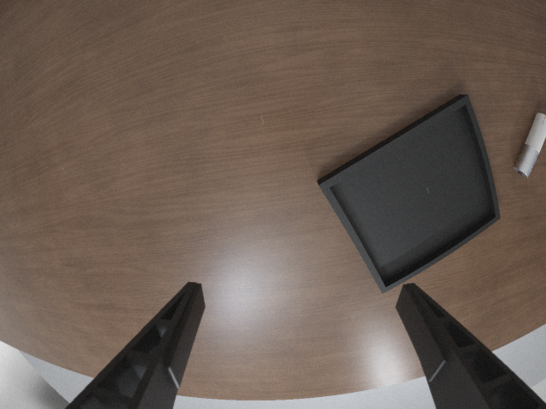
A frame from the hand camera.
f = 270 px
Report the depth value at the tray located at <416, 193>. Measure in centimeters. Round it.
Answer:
20
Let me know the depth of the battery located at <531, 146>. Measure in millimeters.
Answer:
161
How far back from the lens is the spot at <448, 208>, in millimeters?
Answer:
201
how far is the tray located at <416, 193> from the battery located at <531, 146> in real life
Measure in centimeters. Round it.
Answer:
14
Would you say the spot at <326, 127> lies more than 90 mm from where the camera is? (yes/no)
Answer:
yes
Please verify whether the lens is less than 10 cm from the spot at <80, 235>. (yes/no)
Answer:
no
